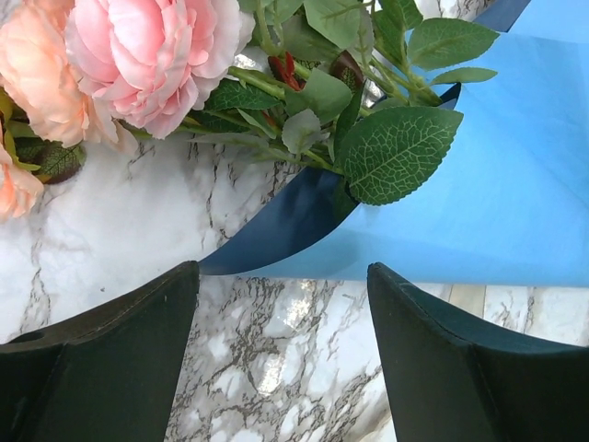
How far apart, point to point, are the point at (301, 170) and the point at (471, 99)? In inches, please. Just the number. Answer: 4.0
What's the distance to the point at (386, 47) from the camera position? In inches, please. Just the number. Answer: 7.7
Looking at this photo, what's the depth of the point at (471, 99)? In inches, please. Just the number. Answer: 7.3
For this image, determine the depth of the point at (439, 62). In inches, please. Just the number. Answer: 7.4
If I'm looking through this camera, how far away is the point at (237, 115)? In inches, please. Just the number. Answer: 6.4
